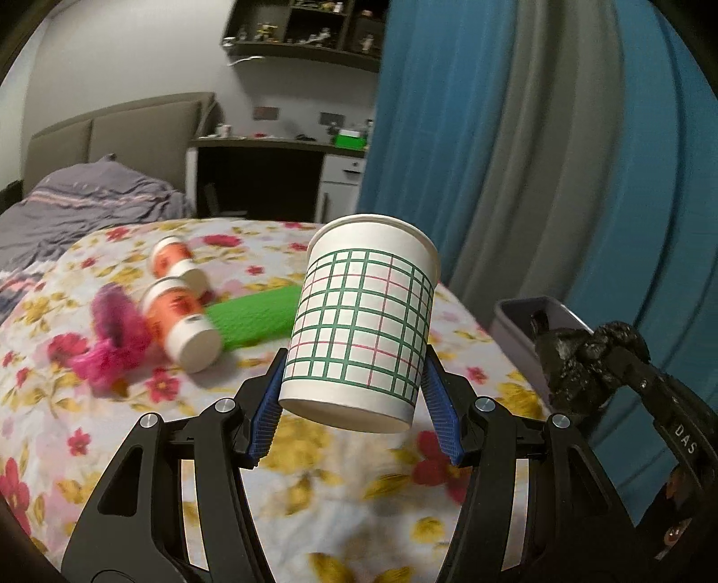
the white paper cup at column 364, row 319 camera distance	8.9 cm
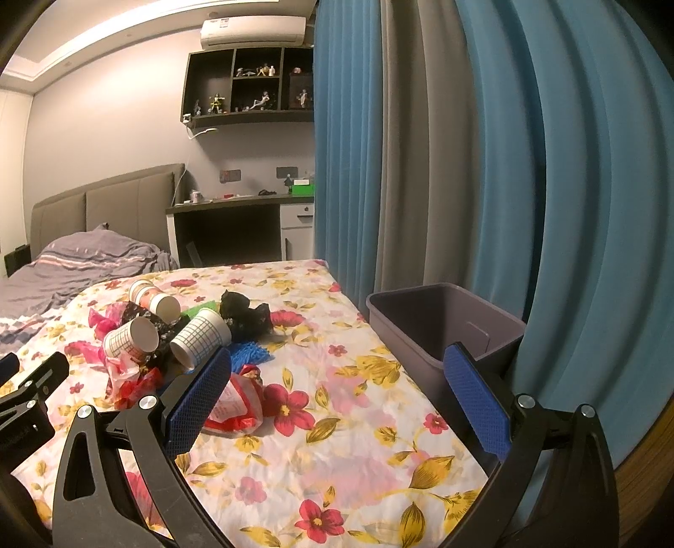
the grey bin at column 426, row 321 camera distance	53.6 cm
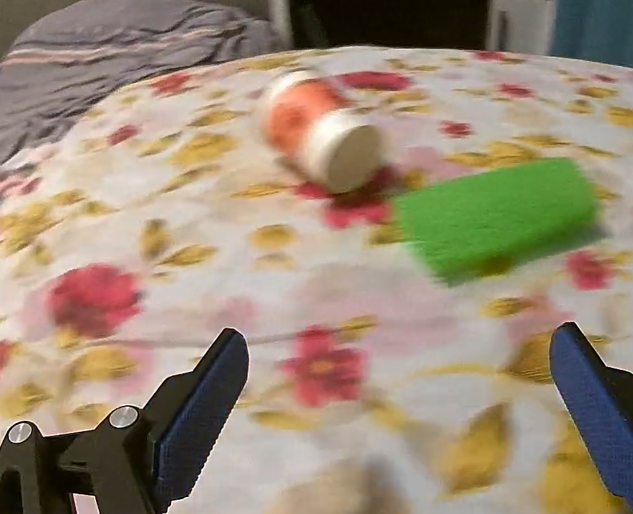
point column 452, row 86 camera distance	40.1 cm
